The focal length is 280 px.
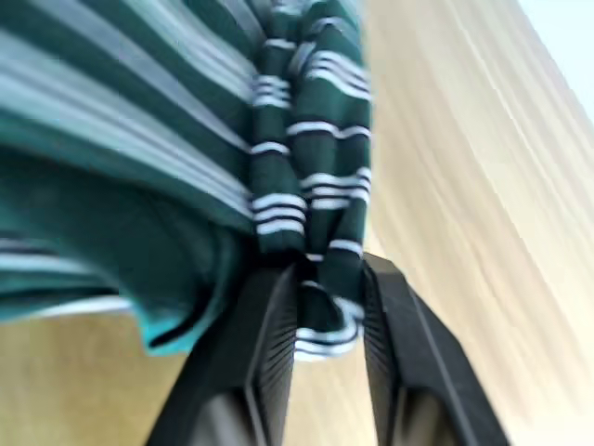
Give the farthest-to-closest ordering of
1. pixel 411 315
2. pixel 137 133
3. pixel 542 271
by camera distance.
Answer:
1. pixel 542 271
2. pixel 137 133
3. pixel 411 315

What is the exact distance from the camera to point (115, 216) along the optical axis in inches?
3.10

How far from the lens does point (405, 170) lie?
6.94 inches

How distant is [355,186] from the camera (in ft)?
0.320

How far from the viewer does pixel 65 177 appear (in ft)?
0.247

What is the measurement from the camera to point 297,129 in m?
0.104

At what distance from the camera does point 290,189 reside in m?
0.092

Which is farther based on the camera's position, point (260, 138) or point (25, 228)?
point (260, 138)

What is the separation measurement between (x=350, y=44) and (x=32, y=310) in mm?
150

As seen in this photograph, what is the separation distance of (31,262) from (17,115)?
0.121 feet

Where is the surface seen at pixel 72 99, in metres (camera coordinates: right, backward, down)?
(-0.065, -0.078, -0.039)

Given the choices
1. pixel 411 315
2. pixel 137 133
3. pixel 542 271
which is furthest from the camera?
pixel 542 271

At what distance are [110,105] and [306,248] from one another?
74 mm

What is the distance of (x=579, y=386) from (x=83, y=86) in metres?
0.312

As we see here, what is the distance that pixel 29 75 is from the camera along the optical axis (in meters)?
0.073

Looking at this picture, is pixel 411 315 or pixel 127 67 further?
pixel 127 67

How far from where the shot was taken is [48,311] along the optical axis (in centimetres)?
7.5

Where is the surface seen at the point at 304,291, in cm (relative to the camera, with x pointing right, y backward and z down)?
(0.0, -8.7, 1.6)

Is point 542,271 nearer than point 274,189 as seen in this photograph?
No

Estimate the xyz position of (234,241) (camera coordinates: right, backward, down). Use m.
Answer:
(-0.021, -0.085, 0.001)

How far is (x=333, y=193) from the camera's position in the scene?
0.096 meters

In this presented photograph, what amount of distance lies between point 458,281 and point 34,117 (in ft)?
0.625
